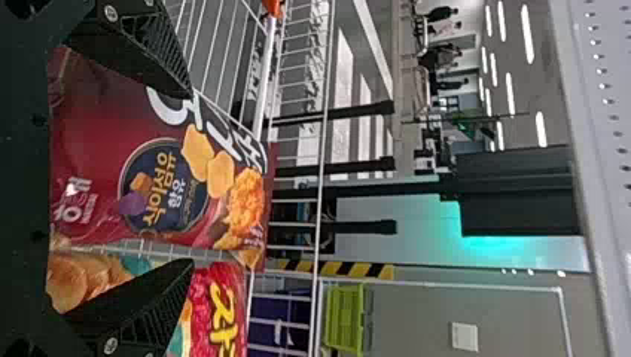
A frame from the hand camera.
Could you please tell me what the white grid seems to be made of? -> Metal wire
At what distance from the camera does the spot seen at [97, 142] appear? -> ~18.2 cm.
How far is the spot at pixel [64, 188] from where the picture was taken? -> ~17.1 cm.
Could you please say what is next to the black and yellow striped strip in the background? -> A lime green crate is next to the striped strip.
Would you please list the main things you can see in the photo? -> I can see red snack bags, black gripper fingers, a white wire basket or rack, a green crate, black bars, and people in the background.
